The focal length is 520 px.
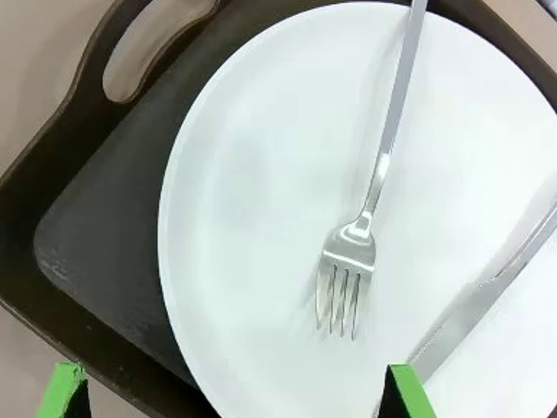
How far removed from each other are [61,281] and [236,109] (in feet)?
0.375

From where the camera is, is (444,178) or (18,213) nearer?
(18,213)

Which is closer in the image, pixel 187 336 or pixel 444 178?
pixel 187 336

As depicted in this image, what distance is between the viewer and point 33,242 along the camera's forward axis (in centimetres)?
22.4

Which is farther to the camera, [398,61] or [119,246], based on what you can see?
[398,61]

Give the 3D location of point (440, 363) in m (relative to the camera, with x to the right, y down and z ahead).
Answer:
(0.085, 0.079, 0.254)

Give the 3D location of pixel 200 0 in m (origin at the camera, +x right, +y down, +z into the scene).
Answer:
(-0.042, -0.115, 0.271)

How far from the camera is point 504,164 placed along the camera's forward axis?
0.286 metres

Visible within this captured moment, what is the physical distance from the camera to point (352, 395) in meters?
0.242

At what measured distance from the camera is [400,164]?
269mm

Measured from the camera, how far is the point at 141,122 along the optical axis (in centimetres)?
25.0

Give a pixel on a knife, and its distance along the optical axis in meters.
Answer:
[505, 279], 0.269 meters

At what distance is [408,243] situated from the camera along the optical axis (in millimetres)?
263

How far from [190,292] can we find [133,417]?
69 millimetres

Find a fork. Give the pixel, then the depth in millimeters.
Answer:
(375, 182), 260 millimeters

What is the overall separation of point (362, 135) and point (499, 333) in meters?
0.132

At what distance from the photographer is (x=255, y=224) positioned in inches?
9.48

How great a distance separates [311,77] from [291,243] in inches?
3.29

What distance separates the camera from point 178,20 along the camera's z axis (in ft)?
0.872
